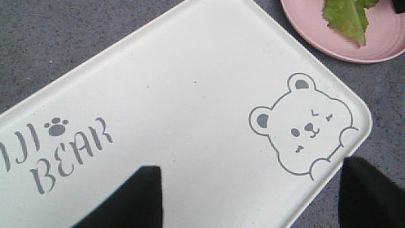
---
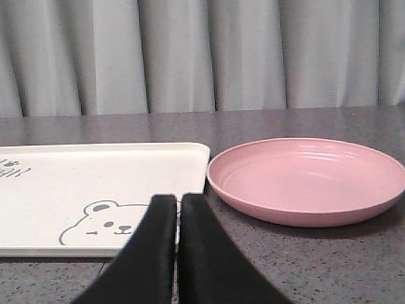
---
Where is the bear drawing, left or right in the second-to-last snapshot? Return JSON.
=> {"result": "right"}
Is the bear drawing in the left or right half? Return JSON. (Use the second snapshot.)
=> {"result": "left"}
